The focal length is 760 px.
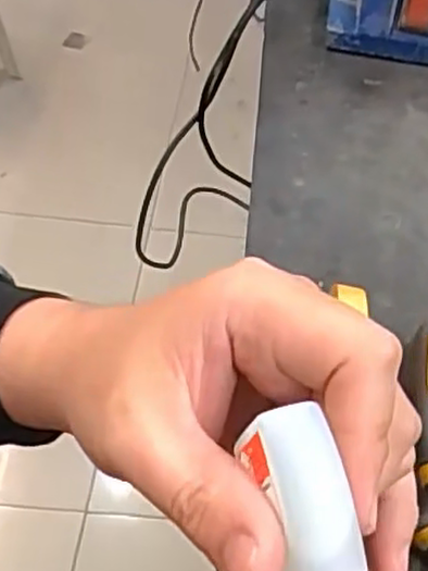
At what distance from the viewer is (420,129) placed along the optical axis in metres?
0.544

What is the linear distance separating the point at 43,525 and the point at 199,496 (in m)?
1.039

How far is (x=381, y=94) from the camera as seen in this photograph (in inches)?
22.81

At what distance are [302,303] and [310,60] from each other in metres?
0.436

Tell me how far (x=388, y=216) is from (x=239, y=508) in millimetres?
323

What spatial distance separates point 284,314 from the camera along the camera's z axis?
220 mm

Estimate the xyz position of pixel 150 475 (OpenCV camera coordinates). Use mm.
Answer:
(-17, 54, 216)

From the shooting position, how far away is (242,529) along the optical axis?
193 millimetres

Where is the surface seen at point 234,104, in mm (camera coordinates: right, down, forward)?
(52, -427, 1833)

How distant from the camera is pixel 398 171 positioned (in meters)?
0.512

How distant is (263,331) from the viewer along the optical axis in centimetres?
22.3

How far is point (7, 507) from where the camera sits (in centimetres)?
116.9

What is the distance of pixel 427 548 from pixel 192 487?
0.162 metres

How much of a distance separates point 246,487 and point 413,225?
0.316 meters

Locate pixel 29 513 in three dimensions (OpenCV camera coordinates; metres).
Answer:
(-0.272, 0.342, 1.169)

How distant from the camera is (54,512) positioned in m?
1.166

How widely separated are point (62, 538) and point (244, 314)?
103.5 cm

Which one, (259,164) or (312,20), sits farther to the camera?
(312,20)

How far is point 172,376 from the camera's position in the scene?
232 millimetres
